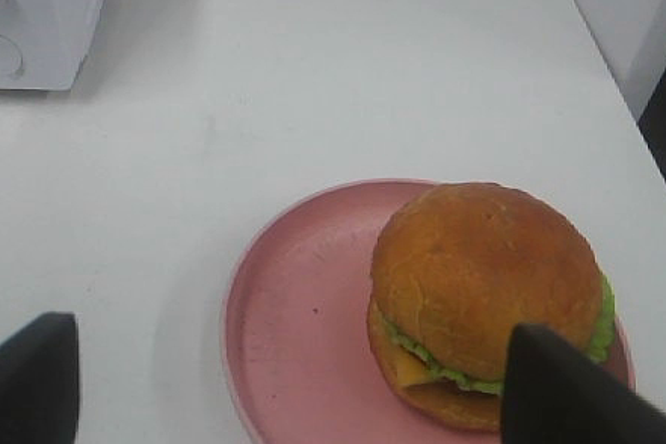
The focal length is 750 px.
The separation between the fingertips and the burger at pixel x=485, y=278 measures 194 millimeters.
Looking down the gripper's axis, the fingertips are behind the pink plate at pixel x=301, y=355 by 227 millimeters.
